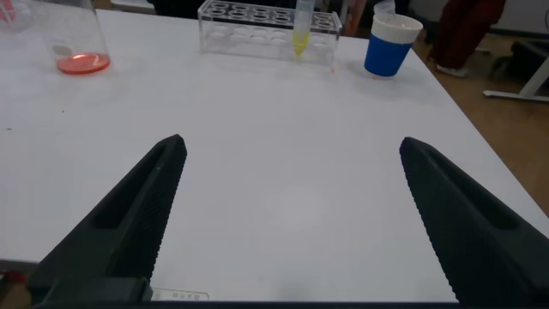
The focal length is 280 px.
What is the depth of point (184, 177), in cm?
29.0
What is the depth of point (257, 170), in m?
0.31
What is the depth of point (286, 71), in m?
0.48
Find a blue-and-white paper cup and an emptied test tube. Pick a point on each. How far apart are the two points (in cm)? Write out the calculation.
Blue-and-white paper cup: pixel (395, 28), depth ~ 42.4 cm
Emptied test tube: pixel (304, 21), depth ~ 45.6 cm
Offset across the image ~ 14.0 cm
Depth offset = 45.6 - 42.4 = 3.2 cm
Distance = sqrt(offset across the image**2 + depth offset**2) = sqrt(14.0**2 + 3.2**2) = 14.4 cm
